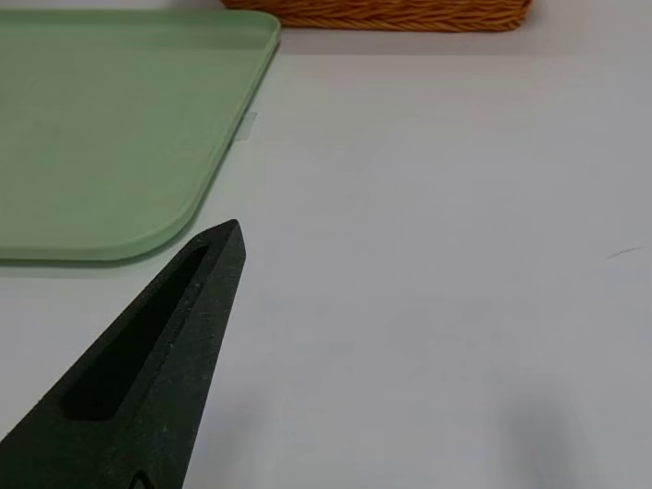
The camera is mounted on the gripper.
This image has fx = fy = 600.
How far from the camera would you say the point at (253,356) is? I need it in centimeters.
Approximately 22.9 cm.
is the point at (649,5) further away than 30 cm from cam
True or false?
True.
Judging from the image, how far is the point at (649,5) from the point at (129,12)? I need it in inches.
It comes to 16.2 in.
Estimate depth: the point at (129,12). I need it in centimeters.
Its depth is about 47.7 cm.
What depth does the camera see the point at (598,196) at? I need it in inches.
Looks like 11.0 in.
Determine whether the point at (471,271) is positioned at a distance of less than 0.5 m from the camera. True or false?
True.
